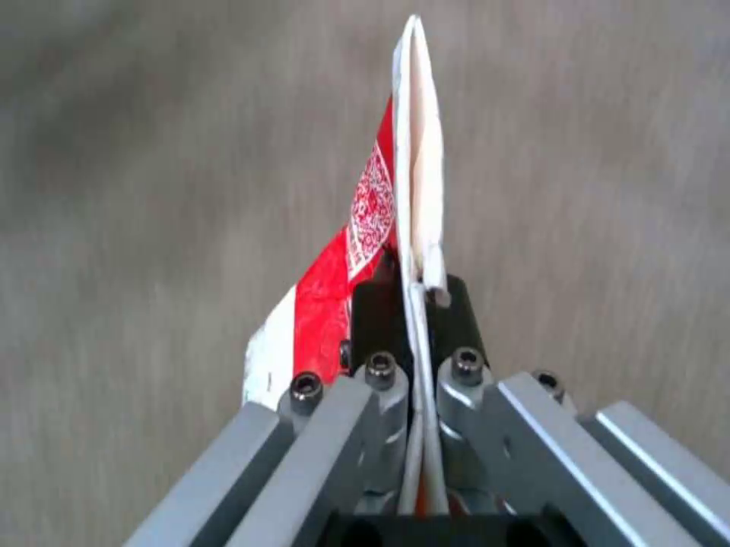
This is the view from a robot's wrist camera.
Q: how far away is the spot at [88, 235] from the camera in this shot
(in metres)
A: 0.293 metres
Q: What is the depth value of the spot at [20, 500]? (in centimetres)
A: 21.2 centimetres
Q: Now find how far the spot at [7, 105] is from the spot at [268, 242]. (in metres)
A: 0.316 metres
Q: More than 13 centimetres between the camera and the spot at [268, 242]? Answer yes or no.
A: Yes
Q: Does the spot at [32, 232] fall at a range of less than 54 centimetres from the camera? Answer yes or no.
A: Yes
